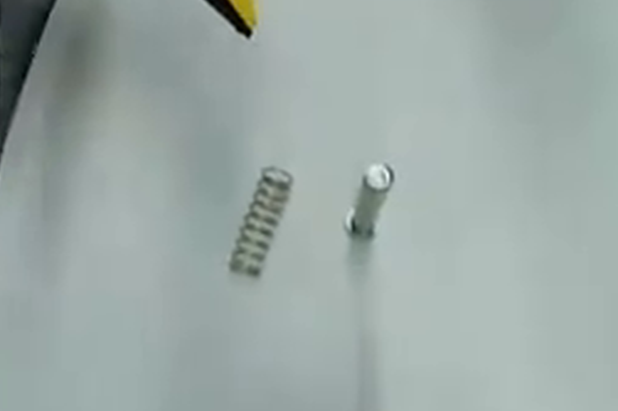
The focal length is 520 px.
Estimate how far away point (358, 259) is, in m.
0.25
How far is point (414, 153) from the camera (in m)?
0.27
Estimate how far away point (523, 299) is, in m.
0.26
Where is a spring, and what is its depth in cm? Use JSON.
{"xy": [272, 190], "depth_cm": 24.9}
